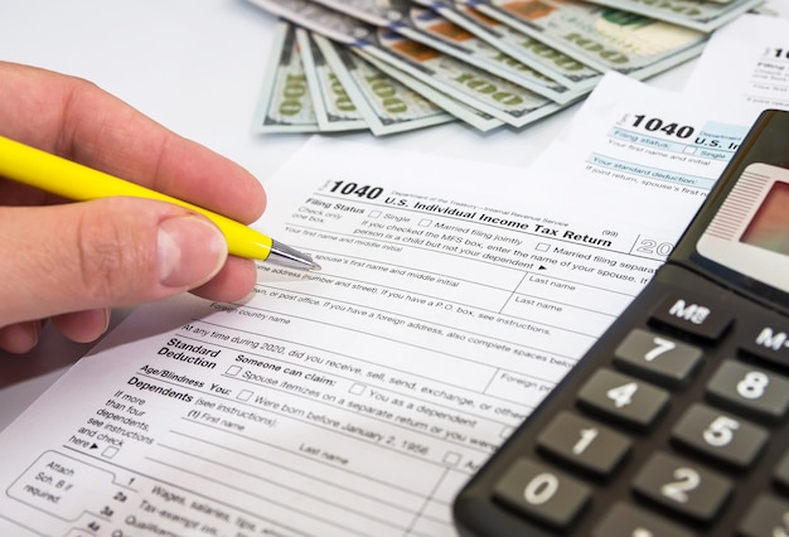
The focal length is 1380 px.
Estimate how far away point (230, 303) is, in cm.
56.7
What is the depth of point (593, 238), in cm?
56.6
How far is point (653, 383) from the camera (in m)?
0.459
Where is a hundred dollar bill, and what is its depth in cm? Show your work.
Location: (434, 95)
Opposite edges: (353, 51), (497, 127)
Size in the image = sqrt((497 - 353)^2 + (127 - 51)^2) = 163 px
Real size ≈ 8.0 cm
Depth = focal length * real size / size in the image = 1380 * 8.0 / 163 = 67.7 cm
